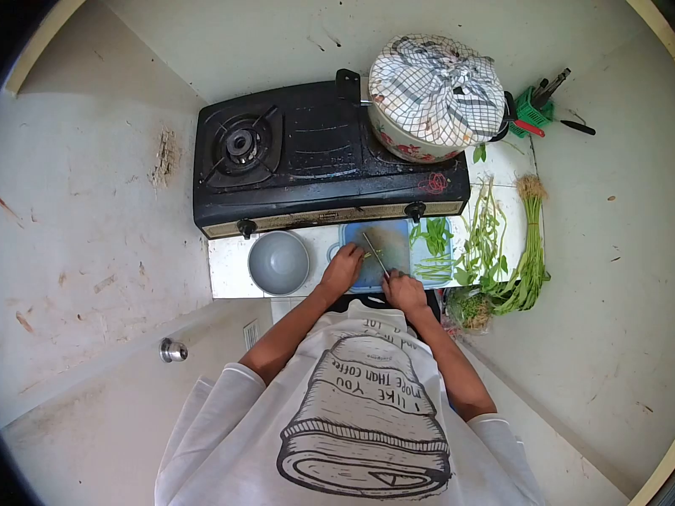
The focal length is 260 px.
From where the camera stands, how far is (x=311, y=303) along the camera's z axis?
54.7 cm

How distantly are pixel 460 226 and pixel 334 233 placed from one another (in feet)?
1.18

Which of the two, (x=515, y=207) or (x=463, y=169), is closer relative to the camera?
(x=463, y=169)

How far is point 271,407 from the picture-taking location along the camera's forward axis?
272 mm

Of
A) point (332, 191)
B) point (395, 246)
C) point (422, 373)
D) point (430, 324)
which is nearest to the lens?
point (422, 373)

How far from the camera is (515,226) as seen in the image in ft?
2.23

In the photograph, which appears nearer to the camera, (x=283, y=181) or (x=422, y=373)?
(x=422, y=373)

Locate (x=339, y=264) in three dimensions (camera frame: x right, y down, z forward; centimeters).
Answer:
(0.5, 2.6, 59.1)

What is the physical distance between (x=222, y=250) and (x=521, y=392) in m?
1.18

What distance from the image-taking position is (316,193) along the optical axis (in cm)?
58.3

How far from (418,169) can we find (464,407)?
0.52m

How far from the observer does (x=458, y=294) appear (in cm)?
103.8

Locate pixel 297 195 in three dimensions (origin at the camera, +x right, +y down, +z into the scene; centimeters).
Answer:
(-9.3, -13.3, 58.6)

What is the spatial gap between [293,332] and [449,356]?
305mm

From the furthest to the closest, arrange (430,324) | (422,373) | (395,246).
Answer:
1. (395,246)
2. (430,324)
3. (422,373)

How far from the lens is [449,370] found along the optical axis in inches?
16.41

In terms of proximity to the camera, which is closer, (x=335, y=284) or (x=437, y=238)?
(x=335, y=284)

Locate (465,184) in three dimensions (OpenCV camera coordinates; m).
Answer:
(0.310, -0.173, 0.569)

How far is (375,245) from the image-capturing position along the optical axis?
66.5cm

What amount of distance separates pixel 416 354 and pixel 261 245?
1.568 ft

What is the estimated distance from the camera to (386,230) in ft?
2.19

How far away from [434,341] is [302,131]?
22.06 inches

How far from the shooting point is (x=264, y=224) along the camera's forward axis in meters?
0.63
